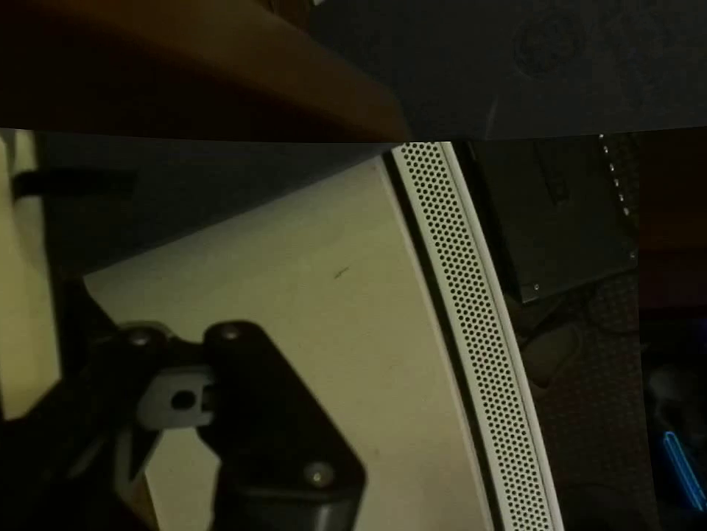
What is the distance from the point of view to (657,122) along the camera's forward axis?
0.674 feet

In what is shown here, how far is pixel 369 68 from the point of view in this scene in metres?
0.253

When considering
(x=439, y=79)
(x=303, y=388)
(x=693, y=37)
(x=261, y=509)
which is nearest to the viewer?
(x=261, y=509)

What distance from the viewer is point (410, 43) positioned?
24.3 centimetres

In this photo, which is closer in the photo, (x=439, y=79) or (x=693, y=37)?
(x=693, y=37)

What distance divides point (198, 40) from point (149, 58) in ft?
0.042

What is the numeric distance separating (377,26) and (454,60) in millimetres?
41

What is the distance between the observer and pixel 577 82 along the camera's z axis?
216 mm

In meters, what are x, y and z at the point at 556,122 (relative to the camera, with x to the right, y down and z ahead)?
(0.082, -0.058, 0.220)

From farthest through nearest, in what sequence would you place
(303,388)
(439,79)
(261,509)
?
(439,79) → (303,388) → (261,509)

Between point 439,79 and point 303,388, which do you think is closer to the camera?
point 303,388

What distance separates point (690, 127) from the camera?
0.201 m

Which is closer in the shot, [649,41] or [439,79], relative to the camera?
[649,41]

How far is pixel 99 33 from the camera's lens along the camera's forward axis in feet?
0.270

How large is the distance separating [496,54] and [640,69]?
0.055 m

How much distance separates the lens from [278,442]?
0.097 meters

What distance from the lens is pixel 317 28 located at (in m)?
0.263

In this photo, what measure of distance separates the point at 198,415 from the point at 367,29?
20.1 centimetres

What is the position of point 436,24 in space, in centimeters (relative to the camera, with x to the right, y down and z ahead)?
(3.6, -10.6, 23.8)

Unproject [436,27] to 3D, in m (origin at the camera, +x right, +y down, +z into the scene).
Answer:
(0.036, -0.104, 0.238)

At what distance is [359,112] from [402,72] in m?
0.098

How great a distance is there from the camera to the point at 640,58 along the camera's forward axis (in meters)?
0.206

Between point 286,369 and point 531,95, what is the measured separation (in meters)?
0.167
